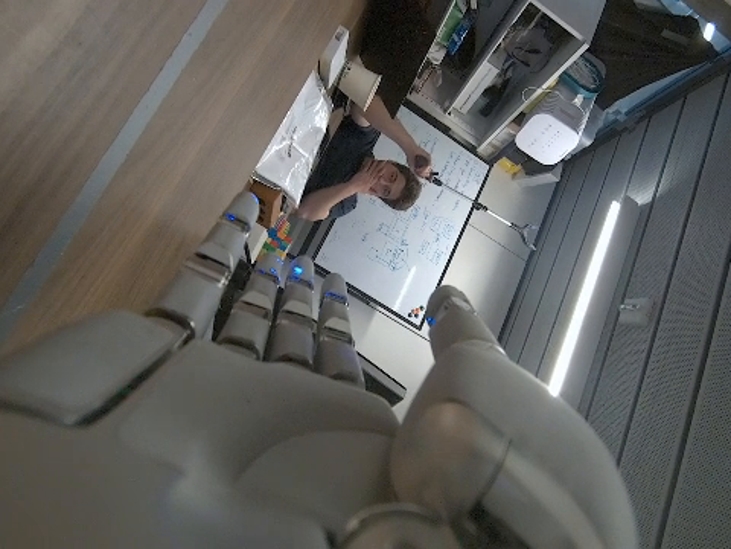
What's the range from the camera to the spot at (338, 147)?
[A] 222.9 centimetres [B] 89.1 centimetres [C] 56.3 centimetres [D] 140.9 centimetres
D

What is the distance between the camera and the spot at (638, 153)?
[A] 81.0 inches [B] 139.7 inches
A

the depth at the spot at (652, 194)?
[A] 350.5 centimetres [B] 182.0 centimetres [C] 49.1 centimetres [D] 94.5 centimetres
B

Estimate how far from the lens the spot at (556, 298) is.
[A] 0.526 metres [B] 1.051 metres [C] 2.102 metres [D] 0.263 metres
C

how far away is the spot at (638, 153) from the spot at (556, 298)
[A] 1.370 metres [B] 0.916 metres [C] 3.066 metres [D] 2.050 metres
B

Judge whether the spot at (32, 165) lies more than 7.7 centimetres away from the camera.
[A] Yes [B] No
A

